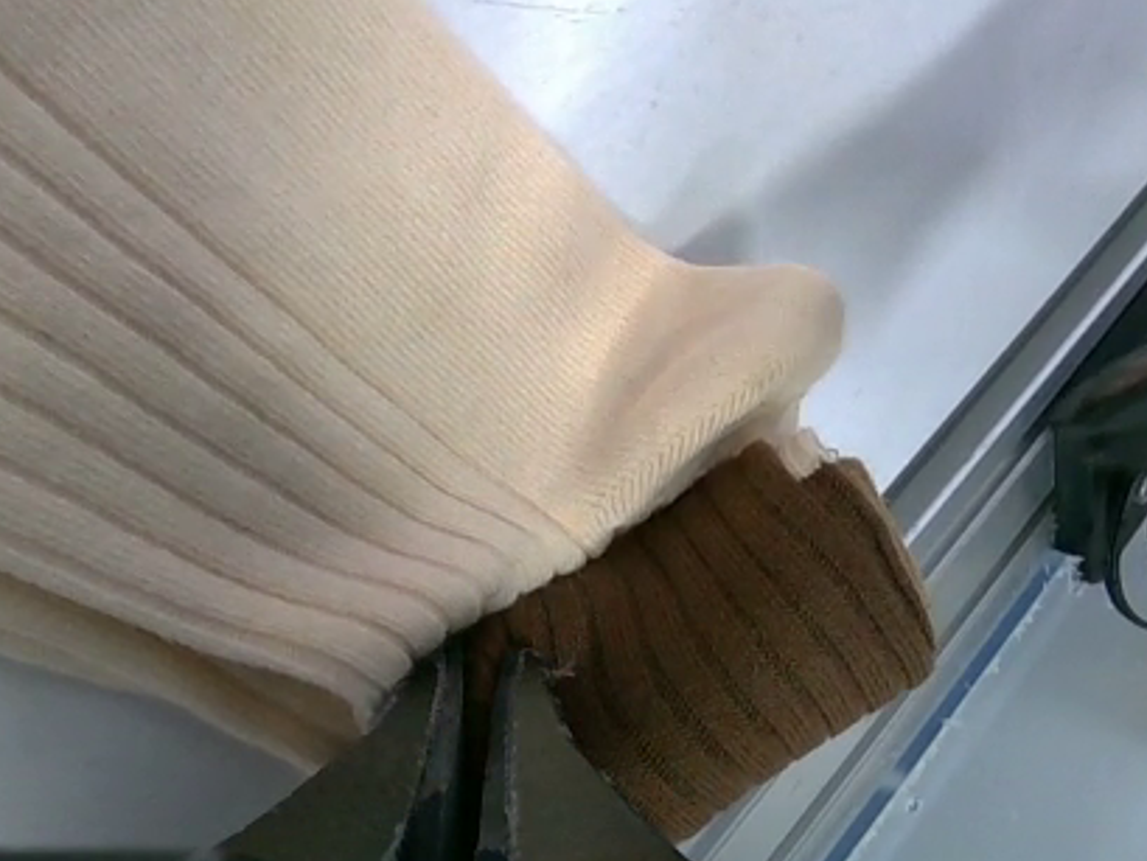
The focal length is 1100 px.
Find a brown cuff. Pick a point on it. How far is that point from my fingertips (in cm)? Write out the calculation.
Where the fingertips would meet: at (490, 670), depth ≈ 14.9 cm
Brown cuff: at (752, 618), depth ≈ 15.1 cm
Ahead = object depth - fingertip depth = 15.1 - 14.9 = 0.2 cm
Right of the fingertips ≈ 3.6 cm
Down from the fingertips ≈ -0.7 cm
Distance = √(ahead² + right² + down²) = √(0.2² + 3.6² + (-0.7)²) = 3.7 cm
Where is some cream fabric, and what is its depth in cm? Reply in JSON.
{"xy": [136, 321], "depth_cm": 10.8}
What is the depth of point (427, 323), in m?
0.132
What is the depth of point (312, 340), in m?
0.122
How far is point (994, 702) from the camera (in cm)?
30.2
